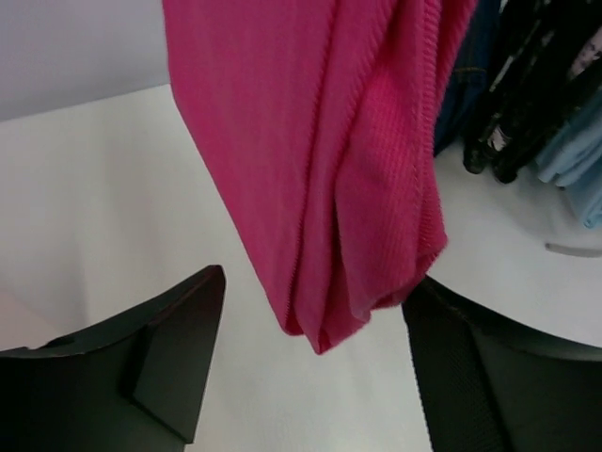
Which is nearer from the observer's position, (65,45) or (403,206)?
(403,206)

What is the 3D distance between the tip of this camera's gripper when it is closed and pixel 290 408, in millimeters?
233

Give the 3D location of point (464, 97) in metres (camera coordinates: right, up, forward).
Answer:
(0.141, 0.114, 0.324)

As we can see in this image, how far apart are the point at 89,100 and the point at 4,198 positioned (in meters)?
0.183

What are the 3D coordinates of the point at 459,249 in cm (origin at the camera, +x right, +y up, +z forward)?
(16.8, -2.5, 40.1)

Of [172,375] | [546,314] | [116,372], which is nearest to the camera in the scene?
[116,372]

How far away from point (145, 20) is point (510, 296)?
54.6 cm

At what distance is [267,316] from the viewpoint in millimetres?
371

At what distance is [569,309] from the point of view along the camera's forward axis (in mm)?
368

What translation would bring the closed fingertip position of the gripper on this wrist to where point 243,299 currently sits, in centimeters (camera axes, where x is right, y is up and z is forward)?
(-6.6, -5.7, 23.1)

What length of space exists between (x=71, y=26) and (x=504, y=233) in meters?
0.573

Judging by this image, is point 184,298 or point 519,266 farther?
point 519,266

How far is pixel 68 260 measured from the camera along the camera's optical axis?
15.99 inches

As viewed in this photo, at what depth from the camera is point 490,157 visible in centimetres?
40.6

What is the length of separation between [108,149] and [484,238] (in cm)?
47.9

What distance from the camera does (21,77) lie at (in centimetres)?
48.1

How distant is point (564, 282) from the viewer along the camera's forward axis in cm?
38.1

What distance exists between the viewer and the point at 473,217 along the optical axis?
0.420 metres

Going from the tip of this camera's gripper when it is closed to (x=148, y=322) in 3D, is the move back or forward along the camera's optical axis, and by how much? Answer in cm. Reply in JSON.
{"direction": "back", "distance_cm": 6.1}

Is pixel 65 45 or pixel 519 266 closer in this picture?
pixel 519 266

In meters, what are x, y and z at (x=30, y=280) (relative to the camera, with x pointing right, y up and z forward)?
(-0.300, -0.058, 0.395)

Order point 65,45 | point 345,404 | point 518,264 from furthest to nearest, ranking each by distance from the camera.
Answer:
1. point 65,45
2. point 518,264
3. point 345,404

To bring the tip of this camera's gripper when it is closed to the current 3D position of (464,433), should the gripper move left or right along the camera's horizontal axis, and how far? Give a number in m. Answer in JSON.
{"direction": "right", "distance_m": 0.036}

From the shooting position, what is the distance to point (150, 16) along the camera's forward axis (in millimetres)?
468

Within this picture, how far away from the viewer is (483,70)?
0.966 ft

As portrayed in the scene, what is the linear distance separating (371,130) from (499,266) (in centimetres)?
37.1

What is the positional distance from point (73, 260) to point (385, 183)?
42.8cm
